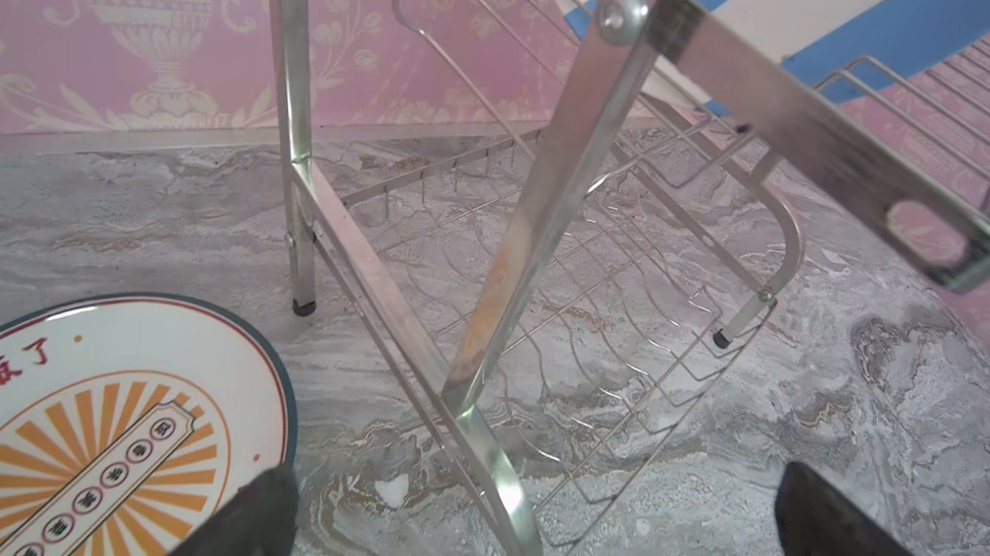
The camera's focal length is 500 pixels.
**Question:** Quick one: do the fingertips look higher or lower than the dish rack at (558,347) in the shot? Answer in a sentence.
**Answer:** In the shot, the fingertips appear lower than the dish rack at (558,347).

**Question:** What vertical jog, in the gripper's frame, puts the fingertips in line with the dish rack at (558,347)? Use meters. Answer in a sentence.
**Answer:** The gripper's vertical error to the dish rack at (558,347), expressed in its own frame, is 0.205 meters down.

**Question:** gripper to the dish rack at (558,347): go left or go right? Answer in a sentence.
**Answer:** Relative to the gripper, the dish rack at (558,347) is on the right.

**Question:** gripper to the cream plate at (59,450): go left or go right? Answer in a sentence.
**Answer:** Relative to the gripper, the cream plate at (59,450) is on the left.

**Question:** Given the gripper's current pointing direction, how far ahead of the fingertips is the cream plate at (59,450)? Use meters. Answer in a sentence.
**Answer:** Looking down the gripper's axis, the fingertips are behind the cream plate at (59,450) by 0.126 meters.

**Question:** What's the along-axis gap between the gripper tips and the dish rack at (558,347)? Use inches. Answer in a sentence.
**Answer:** The fingertips would come level with the dish rack at (558,347) after a forward move of 10.6 inches.

